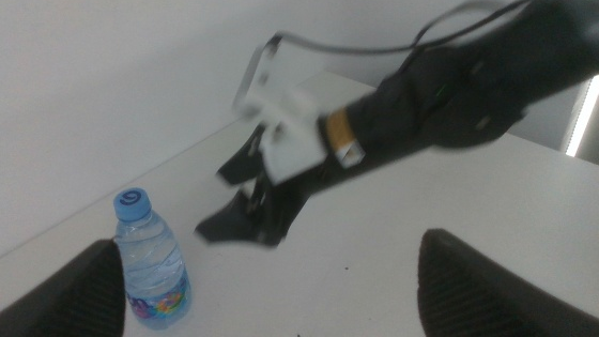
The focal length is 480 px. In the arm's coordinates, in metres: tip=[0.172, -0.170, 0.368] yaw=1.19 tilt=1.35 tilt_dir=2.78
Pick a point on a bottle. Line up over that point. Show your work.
Bottle: pixel (152, 266)
Spot straight below the gripper: below the image
Offset right in the image: about -0.125 m
Offset up in the image: about 0.232 m
Image right, in the arm's axes = (cos(yaw), sin(yaw)) = (cos(1.19), sin(1.19)) = (0.372, 0.928)
Image up, in the arm's axes = (-sin(yaw), cos(yaw)) = (-0.928, 0.372)
Move = offset right * image right + offset up * image up = -0.125 * (0.372, 0.928) + 0.232 * (-0.928, 0.372) = (-0.262, -0.030) m
Target = tip + move = (0.172, -0.170) + (-0.262, -0.030) = (-0.090, -0.200) m
Distance to move = sqrt((-0.262)^2 + (-0.030)^2) = 0.264 m
Lined up before the move (within 0.02 m)? 0.264 >= 0.02, so no
